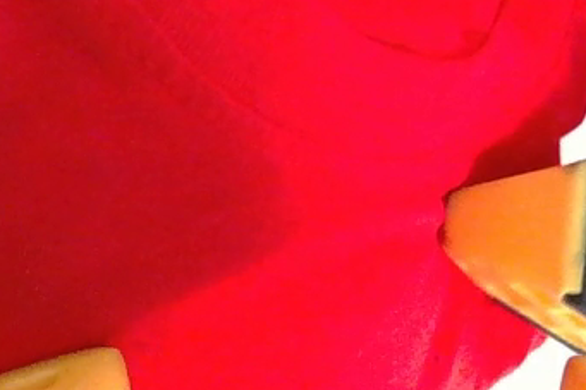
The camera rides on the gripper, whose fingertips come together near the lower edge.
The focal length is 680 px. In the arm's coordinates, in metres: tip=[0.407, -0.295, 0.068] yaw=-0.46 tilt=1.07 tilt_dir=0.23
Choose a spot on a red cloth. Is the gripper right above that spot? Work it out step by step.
Red cloth: pixel (45, 157)
Going straight down, the gripper lands at: (197, 363)
Gap right in the picture: about -0.030 m
Gap up in the picture: about 0.031 m
Picture right, in the arm's axes = (cos(yaw), sin(yaw)) = (cos(-0.46), sin(-0.46)) = (0.896, -0.444)
Picture up, in the arm's axes = (-sin(yaw), cos(yaw)) = (0.444, 0.896)
Move = gap right * picture right + gap up * picture up = -0.030 * (0.896, -0.444) + 0.031 * (0.444, 0.896) = (-0.013, 0.041) m
Goal = tip + move = (0.407, -0.295) + (-0.013, 0.041) = (0.394, -0.254) m
Length of the move = sqrt((-0.013)^2 + 0.041^2) = 0.043 m
Lined up (within 0.02 m)? 0.043 >= 0.02, so no
